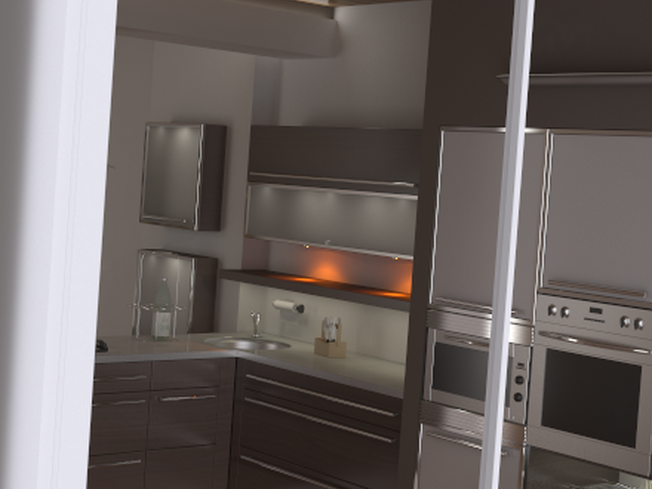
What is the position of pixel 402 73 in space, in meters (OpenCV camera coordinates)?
(0.38, -0.85, 6.54)

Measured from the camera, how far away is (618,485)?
5383 mm

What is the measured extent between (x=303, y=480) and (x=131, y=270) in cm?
272

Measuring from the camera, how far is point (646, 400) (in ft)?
15.2

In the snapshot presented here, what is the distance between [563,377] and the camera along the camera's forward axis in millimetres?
4922

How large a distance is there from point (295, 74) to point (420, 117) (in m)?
1.04

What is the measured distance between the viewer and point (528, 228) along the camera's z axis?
509cm

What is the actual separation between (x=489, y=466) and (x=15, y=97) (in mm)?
1409

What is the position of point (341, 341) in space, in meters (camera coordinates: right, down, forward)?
(0.08, 0.51, 6.85)

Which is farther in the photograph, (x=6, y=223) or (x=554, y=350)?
(x=554, y=350)

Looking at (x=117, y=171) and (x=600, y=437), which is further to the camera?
(x=117, y=171)

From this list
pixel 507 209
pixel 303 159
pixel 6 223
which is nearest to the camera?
pixel 6 223

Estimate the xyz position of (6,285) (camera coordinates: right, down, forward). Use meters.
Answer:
(-0.51, 0.06, 2.12)

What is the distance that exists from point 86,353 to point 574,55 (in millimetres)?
3107

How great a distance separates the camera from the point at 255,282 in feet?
22.8

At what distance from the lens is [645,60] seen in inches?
183

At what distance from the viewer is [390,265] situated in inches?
259

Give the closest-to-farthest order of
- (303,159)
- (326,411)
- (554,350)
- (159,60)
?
1. (554,350)
2. (326,411)
3. (303,159)
4. (159,60)

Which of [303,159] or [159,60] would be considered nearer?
[303,159]

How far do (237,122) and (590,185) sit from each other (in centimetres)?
294

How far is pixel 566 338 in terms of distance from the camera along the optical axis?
4.86m

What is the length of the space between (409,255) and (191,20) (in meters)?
1.57

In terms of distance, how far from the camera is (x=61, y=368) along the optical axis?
7.28ft
